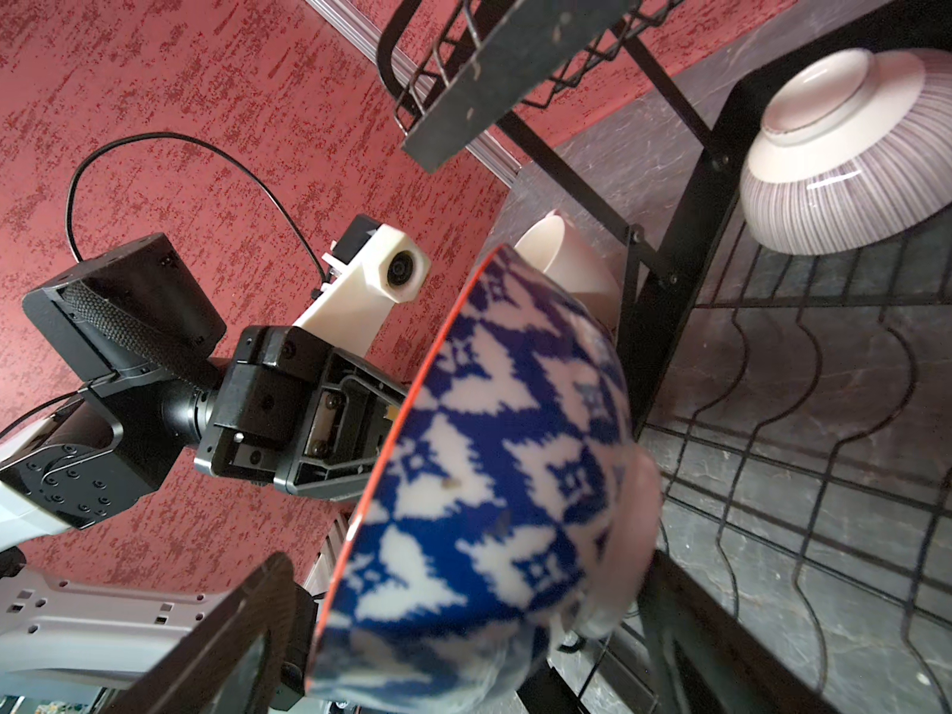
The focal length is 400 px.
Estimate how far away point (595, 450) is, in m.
0.073
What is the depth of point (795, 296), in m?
0.261
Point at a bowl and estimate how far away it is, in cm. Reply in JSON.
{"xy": [885, 130], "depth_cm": 19.9}
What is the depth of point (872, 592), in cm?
17.4
